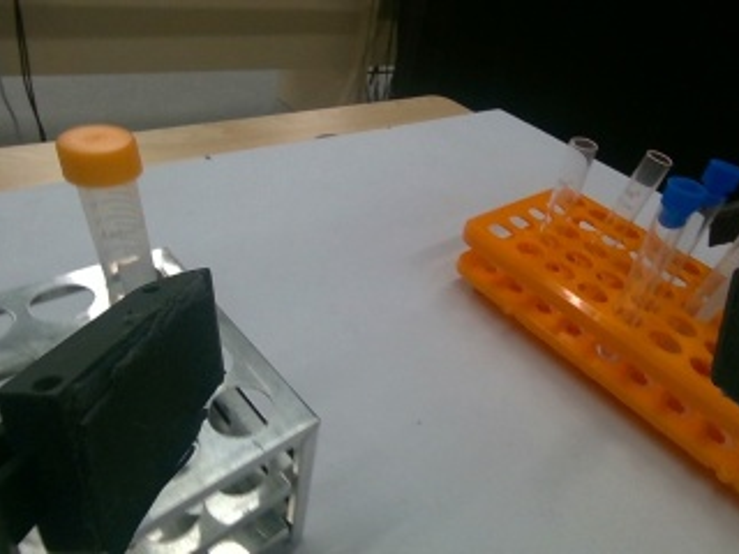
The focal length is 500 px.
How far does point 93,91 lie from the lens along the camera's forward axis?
2.099 m

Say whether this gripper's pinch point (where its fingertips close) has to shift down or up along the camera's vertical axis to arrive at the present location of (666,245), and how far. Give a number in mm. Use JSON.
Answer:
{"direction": "up", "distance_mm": 22}

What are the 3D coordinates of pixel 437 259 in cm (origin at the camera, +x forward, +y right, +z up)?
(35.6, 4.9, 1.2)

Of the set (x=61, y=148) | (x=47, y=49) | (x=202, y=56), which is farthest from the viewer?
(x=202, y=56)

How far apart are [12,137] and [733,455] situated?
172.5 cm

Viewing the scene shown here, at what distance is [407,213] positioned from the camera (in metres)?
0.401

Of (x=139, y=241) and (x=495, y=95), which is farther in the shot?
(x=495, y=95)

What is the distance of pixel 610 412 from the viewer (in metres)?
0.267

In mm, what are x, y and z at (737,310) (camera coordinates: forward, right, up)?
(81, 64, -6)

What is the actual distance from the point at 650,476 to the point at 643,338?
69 mm

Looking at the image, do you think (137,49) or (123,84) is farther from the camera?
(123,84)

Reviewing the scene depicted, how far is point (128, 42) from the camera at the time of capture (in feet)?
4.743

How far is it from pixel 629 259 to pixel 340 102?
1819mm

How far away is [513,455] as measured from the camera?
238 mm

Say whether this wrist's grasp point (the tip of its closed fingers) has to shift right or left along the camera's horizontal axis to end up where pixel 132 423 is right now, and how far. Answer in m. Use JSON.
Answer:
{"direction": "left", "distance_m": 0.050}

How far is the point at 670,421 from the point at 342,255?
218 millimetres

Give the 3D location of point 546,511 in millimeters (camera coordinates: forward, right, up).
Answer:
(217, 79, -105)

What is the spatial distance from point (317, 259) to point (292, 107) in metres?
2.108

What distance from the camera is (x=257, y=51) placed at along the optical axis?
1.677 meters

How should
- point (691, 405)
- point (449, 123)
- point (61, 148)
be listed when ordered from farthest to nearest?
point (449, 123)
point (691, 405)
point (61, 148)

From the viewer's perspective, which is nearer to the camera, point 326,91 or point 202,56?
point 202,56

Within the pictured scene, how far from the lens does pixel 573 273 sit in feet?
0.931

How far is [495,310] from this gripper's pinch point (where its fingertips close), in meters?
0.220

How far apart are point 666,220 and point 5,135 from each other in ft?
5.521

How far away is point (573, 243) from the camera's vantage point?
0.310 metres

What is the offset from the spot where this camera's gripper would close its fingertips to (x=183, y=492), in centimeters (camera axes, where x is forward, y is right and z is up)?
(1.8, -6.6, -4.7)

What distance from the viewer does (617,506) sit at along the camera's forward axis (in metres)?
0.224
